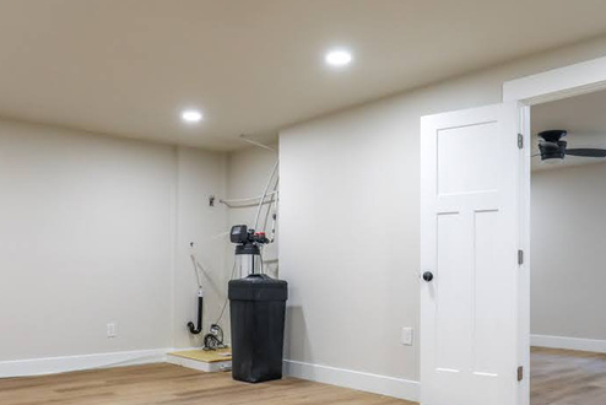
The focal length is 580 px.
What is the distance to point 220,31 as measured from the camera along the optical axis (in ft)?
11.5

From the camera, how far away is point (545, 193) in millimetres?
8143

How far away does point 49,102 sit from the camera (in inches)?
192

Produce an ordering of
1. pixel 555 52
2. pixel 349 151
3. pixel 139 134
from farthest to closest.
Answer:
1. pixel 139 134
2. pixel 349 151
3. pixel 555 52

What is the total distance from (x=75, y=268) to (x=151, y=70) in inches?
95.9

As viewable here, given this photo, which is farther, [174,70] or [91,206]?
[91,206]

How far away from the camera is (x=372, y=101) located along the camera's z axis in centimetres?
490

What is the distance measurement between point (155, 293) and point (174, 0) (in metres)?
3.75

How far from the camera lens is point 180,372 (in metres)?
5.41

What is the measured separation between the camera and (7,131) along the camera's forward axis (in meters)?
5.34

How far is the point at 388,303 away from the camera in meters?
4.60

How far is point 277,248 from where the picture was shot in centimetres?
575

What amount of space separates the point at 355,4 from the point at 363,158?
74.4 inches

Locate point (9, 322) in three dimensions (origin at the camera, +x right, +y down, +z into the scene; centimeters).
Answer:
(-268, 110, 507)

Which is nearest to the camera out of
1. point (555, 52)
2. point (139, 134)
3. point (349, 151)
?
point (555, 52)

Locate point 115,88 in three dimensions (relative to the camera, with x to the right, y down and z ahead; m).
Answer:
(-1.46, -0.86, 4.54)

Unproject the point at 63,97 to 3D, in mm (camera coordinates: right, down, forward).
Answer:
(-1962, -837, 4744)

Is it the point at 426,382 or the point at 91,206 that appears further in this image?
the point at 91,206

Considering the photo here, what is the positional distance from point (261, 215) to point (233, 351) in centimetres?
177

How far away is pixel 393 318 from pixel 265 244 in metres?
1.93

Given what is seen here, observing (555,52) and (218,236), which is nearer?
(555,52)

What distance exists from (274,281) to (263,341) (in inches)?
21.3

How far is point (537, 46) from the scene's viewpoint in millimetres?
3772
